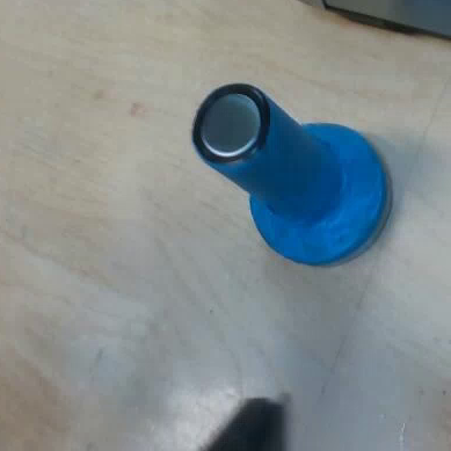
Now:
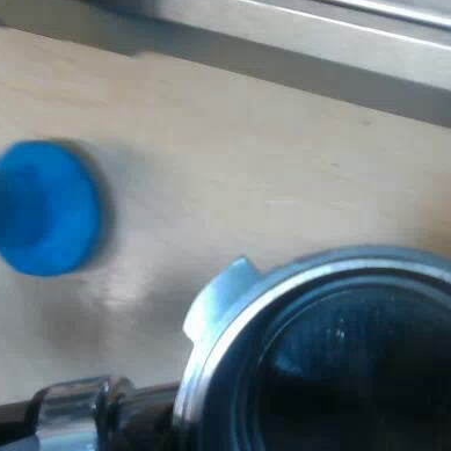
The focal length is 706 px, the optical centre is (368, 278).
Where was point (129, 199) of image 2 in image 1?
[413, 195]
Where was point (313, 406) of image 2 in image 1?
out of view
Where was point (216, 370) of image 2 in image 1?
out of view
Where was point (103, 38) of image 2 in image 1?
[437, 16]
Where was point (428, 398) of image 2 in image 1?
out of view
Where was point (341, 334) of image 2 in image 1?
out of view
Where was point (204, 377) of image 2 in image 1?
out of view
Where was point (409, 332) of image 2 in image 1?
out of view
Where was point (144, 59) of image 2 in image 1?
out of view
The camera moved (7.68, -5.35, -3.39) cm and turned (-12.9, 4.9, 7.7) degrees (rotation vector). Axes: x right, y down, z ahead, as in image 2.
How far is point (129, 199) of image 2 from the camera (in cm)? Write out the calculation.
Match in image 1: (413, 195)
Lens distortion: small
With the camera's turn undone = (413, 195) rotated by (12.9, -4.9, -7.7) degrees = (330, 26)
Disparity in x = 330 - 129 = 201 px
Pixels from centre = 330 - 368 = -38 px
Depth = (focal length * move right - pixels from centre * move ahead) / disparity = (706 * 7.68 - (-38) * (-3.39)) / 201 = (5422.08 - 128.82) / 201 = 5293.26 / 201 = 26.3 cm
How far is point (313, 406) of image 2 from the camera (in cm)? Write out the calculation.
Match in image 1: out of view, so can't triangulate
Depth by eye ≈ 11.8 cm
